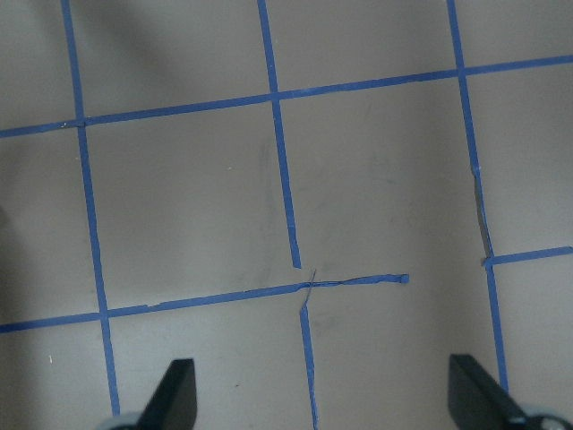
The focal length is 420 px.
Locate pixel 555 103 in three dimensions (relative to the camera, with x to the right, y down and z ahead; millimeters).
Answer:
(341, -144, 527)

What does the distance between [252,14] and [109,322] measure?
42.3 centimetres

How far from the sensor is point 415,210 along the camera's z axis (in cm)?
52.3

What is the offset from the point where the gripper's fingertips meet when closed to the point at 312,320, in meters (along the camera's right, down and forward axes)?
(0.018, 0.072, 0.359)

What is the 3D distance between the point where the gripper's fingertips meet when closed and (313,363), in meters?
0.381

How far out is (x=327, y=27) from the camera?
20.57 inches

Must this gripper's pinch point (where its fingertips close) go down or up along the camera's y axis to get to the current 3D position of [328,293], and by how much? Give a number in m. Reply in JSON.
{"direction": "down", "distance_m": 0.038}

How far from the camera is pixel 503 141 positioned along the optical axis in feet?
1.725

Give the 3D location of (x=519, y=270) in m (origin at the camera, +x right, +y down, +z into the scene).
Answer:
(0.294, 0.069, 0.525)

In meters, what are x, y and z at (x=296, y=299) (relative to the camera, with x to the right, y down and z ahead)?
(0.011, 0.104, 0.520)

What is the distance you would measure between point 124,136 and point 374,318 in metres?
0.386

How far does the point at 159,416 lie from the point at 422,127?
1.605 feet

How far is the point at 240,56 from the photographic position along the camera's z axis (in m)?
0.520

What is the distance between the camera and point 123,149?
0.517 meters

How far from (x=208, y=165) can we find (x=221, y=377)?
0.265 meters

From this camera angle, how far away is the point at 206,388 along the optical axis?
0.517 metres

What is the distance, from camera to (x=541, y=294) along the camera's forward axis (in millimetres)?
525

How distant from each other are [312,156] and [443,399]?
13.65 inches

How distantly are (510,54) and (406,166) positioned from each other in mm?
196

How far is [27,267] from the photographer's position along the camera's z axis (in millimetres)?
513

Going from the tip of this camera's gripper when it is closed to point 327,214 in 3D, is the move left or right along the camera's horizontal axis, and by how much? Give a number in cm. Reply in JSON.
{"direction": "right", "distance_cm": 3.7}

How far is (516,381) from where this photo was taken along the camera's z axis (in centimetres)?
52.4
